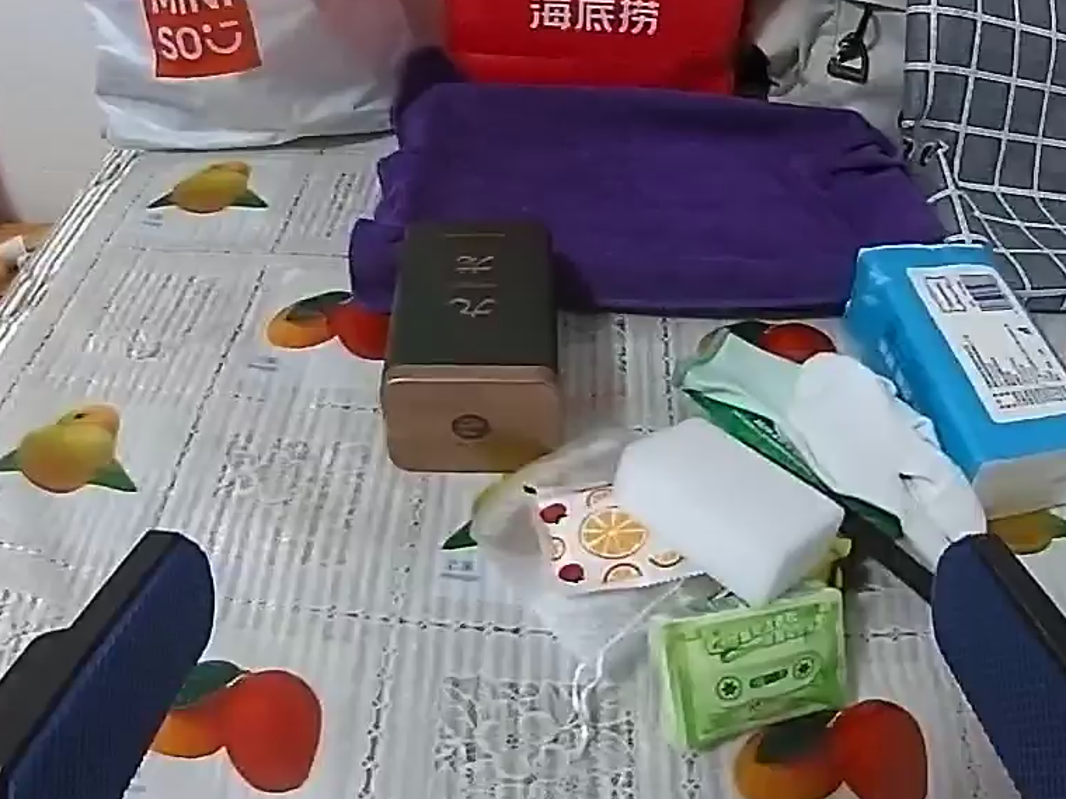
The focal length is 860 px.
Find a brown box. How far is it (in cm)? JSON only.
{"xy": [467, 393], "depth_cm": 37.7}
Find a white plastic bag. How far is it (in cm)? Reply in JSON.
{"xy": [241, 13], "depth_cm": 51.9}
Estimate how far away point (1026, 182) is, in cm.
61.2
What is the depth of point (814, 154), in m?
0.63
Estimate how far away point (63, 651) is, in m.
0.07
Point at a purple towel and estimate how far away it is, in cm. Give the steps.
Location: (678, 202)
Edge pixels: (380, 181), (919, 191)
Span in pixels = √((919 − 380)² + (191 − 181)²) = 539 px
Physical span ≈ 36.3 cm
Depth = focal length × physical span ÷ span in pixels = 860 × 36.3 ÷ 539 = 57.9 cm
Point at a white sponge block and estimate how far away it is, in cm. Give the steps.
Location: (741, 519)
Edge pixels: (629, 444), (815, 568)
Span in pixels = √((815 − 629)² + (568 − 444)²) = 224 px
Physical span ≈ 8.8 cm
Depth = focal length × physical span ÷ span in pixels = 860 × 8.8 ÷ 224 = 33.8 cm
